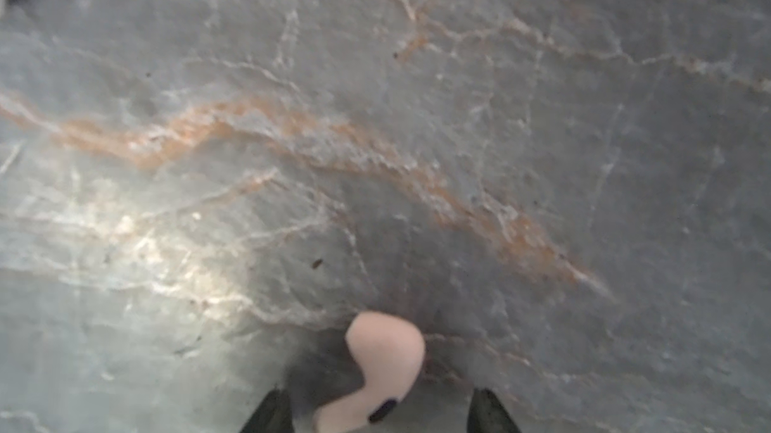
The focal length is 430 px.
If we only count the gripper's forward direction, how far is the white earbud near (382, 337) from the fingertips? Measure in centimeters. -> about 0.7 centimetres
Sideways, where's the white earbud near (382, 337) compared to the fingertips? Measure in centimeters. -> right 0.2 centimetres
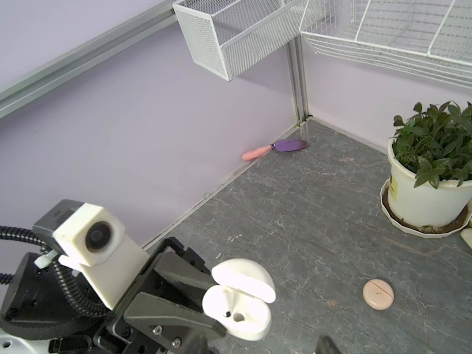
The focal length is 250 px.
If we only count the gripper's forward direction, how far is the potted plant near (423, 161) from the fingertips? Measure in centimeters. -> about 28.9 centimetres
Sideways, where's the potted plant compared to the fingertips? Measure in centimeters. -> right 24.3 centimetres
